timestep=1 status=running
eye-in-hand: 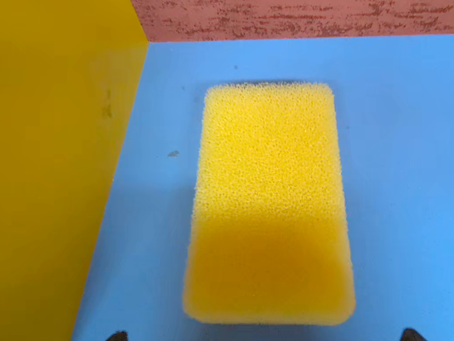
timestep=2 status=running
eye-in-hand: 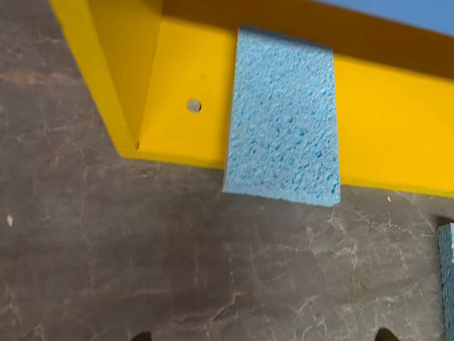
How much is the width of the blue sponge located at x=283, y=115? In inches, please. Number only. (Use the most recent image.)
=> 2.9
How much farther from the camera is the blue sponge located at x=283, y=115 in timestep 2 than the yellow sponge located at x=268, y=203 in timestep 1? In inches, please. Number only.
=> 2.7
